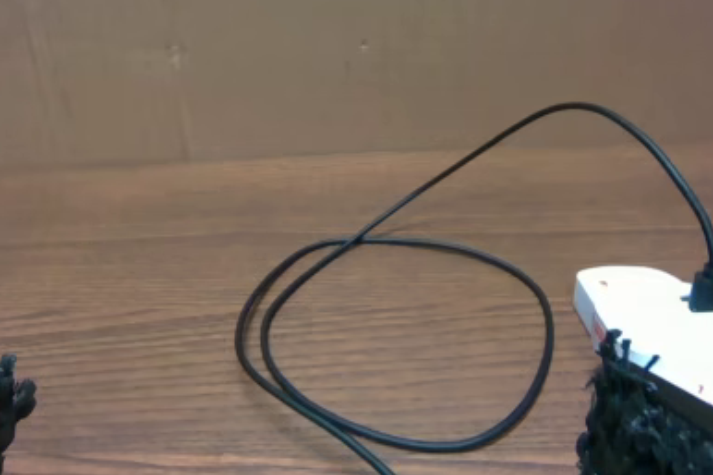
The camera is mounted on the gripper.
Would you say the socket @ (682, 324) is less than 110 mm from the gripper's fingertips? (yes/no)
no

